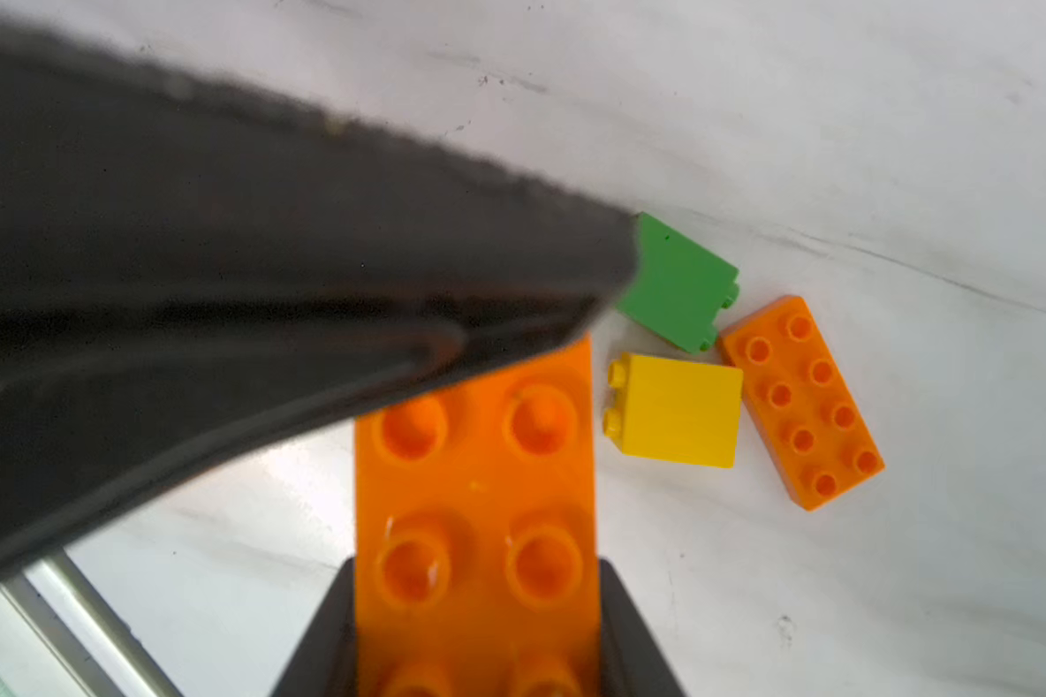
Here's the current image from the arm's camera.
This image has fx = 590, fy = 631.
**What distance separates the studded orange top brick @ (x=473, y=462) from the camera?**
I'd estimate 3.0 inches.

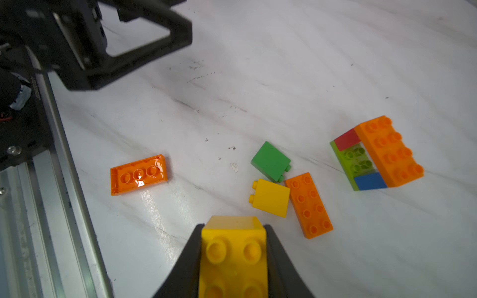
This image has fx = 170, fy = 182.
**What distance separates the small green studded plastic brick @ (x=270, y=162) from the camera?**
I'd estimate 8.2 inches.

